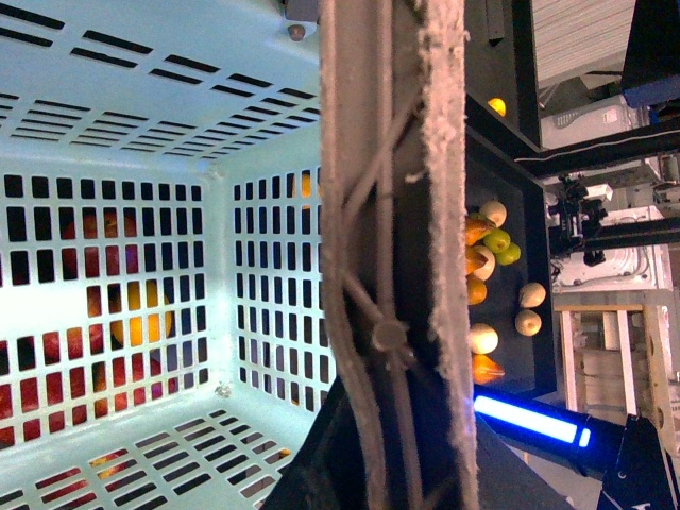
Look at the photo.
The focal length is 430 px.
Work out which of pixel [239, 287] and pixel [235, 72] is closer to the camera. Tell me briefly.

That's pixel [235, 72].

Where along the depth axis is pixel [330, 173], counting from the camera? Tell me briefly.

Roughly 3.4 in.

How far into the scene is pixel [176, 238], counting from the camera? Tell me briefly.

It's about 14.0 in away.

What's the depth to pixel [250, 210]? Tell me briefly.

It's roughly 13.9 in from the lens.

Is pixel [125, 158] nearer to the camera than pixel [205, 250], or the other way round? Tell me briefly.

That's pixel [125, 158].

